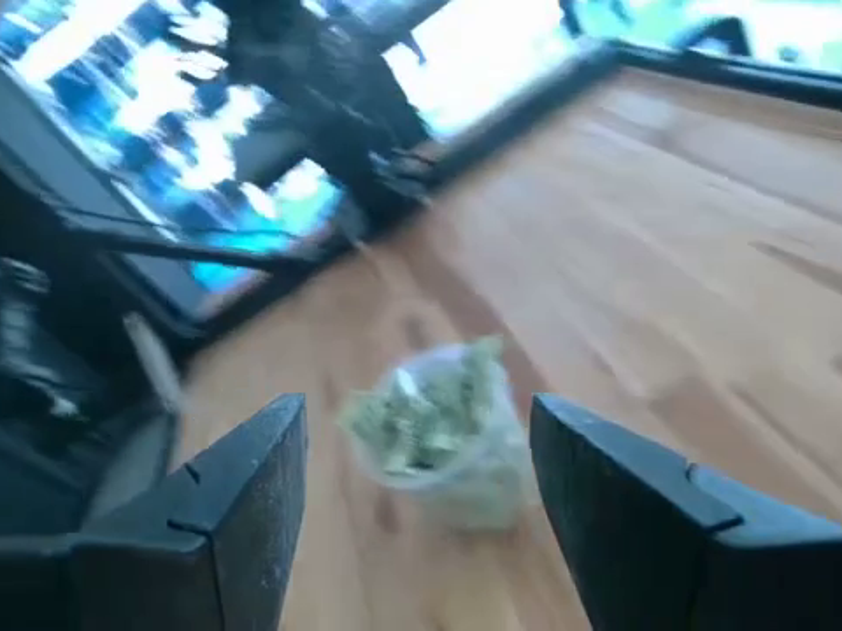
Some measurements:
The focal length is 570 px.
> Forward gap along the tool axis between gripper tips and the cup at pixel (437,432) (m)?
0.200 metres.
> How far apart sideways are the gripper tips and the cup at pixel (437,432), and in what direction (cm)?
2.9 centimetres to the right.
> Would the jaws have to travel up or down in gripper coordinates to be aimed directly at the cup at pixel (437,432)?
Down.
